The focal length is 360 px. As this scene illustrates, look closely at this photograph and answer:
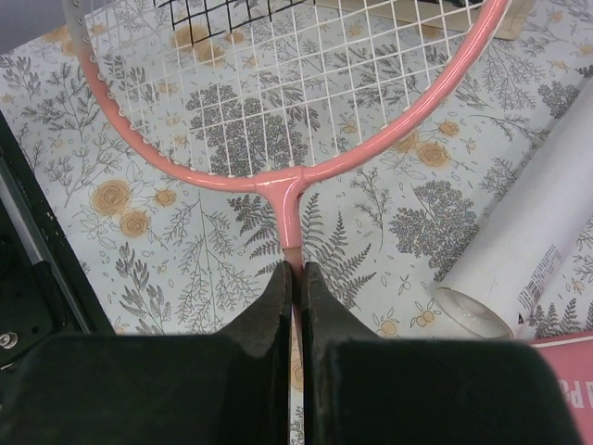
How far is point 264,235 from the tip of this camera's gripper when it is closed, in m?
0.201

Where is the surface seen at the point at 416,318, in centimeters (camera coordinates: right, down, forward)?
(10.2, 8.0, 31.7)

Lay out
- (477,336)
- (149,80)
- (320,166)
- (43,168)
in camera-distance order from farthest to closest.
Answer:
(149,80) → (43,168) → (477,336) → (320,166)

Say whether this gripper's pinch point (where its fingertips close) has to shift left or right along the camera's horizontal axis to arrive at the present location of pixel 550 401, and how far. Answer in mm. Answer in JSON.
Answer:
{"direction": "right", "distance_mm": 23}

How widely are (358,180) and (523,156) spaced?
176 millimetres

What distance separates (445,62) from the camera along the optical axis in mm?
419

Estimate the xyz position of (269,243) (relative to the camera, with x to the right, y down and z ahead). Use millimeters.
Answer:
(-29, 16, 344)

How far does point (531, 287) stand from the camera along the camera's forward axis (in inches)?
10.37

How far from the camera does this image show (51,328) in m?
0.312

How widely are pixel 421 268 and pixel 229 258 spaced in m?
0.178

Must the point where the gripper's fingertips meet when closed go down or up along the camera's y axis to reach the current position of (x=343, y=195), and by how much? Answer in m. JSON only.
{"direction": "up", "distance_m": 0.050}

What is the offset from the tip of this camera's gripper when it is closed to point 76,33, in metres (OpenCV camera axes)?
(-0.093, -0.101, 0.002)

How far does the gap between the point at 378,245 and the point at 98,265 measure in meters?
0.264

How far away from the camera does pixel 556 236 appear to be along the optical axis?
0.277 metres

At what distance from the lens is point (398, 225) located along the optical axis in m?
0.348

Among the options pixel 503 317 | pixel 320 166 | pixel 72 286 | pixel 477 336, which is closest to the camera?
pixel 320 166

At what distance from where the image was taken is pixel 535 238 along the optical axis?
10.89 inches

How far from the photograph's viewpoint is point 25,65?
0.430 m

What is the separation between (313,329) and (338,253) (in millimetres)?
261

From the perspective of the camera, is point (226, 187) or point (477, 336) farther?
point (477, 336)

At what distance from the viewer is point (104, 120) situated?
399 mm

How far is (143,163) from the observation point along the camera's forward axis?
37.8 cm

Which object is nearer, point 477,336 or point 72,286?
point 477,336

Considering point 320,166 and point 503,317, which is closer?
point 320,166

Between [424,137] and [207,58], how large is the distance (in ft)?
0.880

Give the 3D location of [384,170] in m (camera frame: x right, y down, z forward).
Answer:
(0.085, -0.057, 0.369)

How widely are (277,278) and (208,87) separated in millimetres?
350
